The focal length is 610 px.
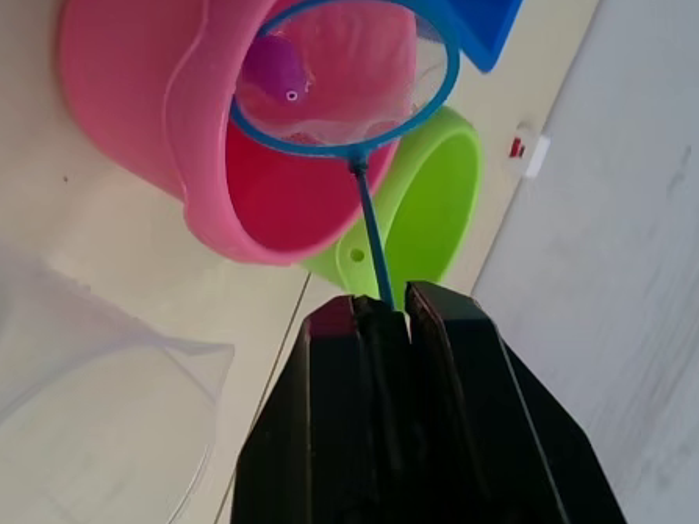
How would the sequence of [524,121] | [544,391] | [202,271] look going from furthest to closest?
[524,121]
[202,271]
[544,391]

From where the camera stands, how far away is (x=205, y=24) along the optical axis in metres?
0.175

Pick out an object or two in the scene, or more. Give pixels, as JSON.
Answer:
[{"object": "blue net", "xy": [344, 146]}, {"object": "pink fish", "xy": [276, 71]}]

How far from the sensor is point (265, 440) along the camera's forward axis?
65 millimetres

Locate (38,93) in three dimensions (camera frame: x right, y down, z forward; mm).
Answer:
(-112, -61, 222)

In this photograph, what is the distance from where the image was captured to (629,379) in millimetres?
706

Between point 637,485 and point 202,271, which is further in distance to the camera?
point 637,485

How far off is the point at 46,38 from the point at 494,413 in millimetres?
218

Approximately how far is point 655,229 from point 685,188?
0.052 meters

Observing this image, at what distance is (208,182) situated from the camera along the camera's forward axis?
0.596ft

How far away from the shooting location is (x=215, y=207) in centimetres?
18.6

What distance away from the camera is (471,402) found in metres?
0.064

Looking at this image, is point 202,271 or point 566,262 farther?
point 566,262

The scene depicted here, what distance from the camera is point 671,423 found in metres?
0.685

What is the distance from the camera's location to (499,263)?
77.6cm

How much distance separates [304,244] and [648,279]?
0.592 meters

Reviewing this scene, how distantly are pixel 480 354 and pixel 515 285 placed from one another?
724mm

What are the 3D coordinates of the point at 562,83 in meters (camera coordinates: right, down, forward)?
(0.249, -0.209, 0.733)
